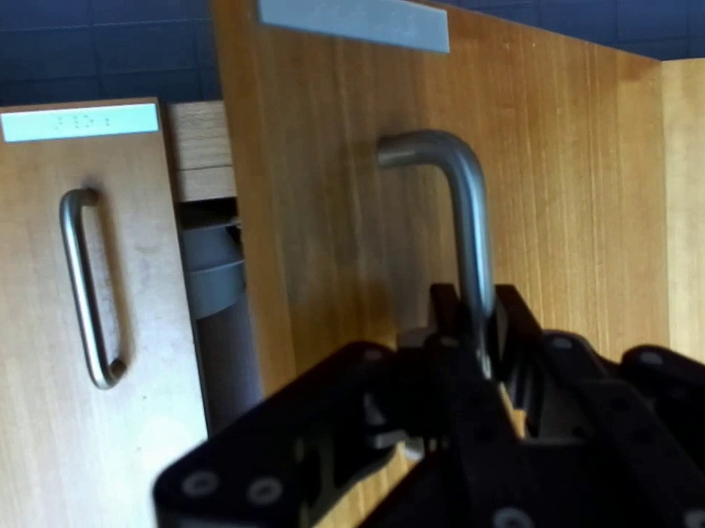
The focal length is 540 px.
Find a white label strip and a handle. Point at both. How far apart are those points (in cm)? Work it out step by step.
White label strip: at (90, 122), depth: about 28.7 cm
Handle: at (81, 199), depth: about 27.0 cm
Difference in the image plane: about 4.3 cm
Depth difference = 28.7 - 27.0 = 1.7 cm
Total distance = sqrt(difference in the image plane^2 + depth difference^2) = sqrt(4.3^2 + 1.7^2) = 4.6 cm
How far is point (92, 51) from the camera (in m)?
0.56
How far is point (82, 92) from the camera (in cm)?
56.5
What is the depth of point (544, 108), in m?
0.24
